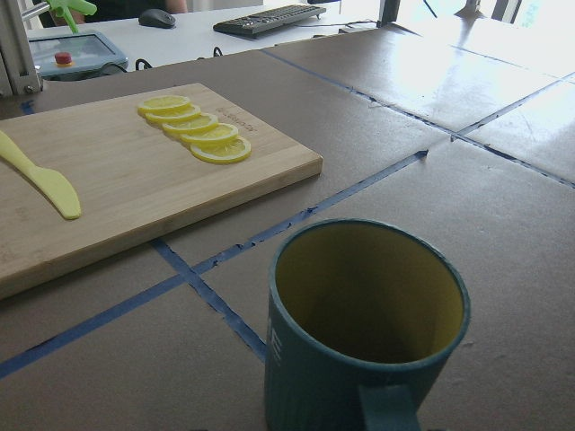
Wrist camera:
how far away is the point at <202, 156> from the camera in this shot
Roughly 15.5in.
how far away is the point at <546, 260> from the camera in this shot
Roughly 13.6in.
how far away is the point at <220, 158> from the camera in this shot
Roughly 15.4in.
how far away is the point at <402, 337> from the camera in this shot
Roughly 8.5in.
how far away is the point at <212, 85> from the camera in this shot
Roughly 23.4in.
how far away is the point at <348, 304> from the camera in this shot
Roughly 9.1in.
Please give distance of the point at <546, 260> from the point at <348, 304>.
It's about 8.4in.
